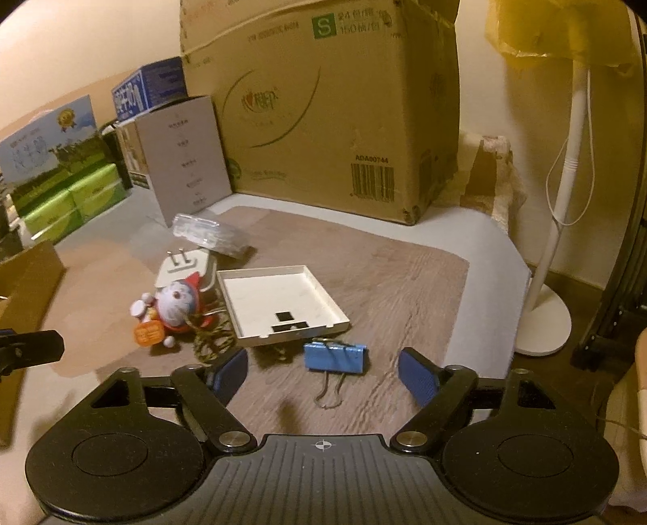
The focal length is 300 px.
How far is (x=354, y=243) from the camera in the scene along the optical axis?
32.2cm

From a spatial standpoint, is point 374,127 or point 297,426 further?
point 374,127

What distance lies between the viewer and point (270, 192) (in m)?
0.440

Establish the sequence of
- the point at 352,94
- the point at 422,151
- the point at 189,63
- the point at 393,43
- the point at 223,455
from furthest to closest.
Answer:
the point at 189,63 > the point at 422,151 > the point at 352,94 > the point at 393,43 > the point at 223,455

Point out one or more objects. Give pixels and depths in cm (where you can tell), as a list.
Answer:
- shallow white tray (278, 302): 24.3 cm
- clear plastic case (210, 236)
- cat figurine (173, 308): 22.0 cm
- white fan stand (542, 323): 71.0 cm
- white plug adapter (183, 269): 27.2 cm
- blue binder clip (335, 356): 19.4 cm

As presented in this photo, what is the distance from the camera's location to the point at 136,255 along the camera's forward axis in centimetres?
36.5

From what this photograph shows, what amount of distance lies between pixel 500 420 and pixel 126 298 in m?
0.353

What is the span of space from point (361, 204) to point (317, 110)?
128mm

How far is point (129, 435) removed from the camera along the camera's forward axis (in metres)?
0.050

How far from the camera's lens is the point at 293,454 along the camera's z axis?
5.3 centimetres

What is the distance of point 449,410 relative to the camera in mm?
67

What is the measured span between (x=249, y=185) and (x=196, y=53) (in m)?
0.251

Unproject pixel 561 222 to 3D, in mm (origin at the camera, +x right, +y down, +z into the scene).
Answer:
(582, -138, 556)

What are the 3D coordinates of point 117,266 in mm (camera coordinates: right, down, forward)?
(-285, -18, 350)

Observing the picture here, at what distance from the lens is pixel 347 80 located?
10.48 inches

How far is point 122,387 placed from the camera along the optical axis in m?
0.072

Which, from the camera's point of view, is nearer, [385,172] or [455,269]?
[455,269]

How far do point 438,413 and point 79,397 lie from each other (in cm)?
28.2
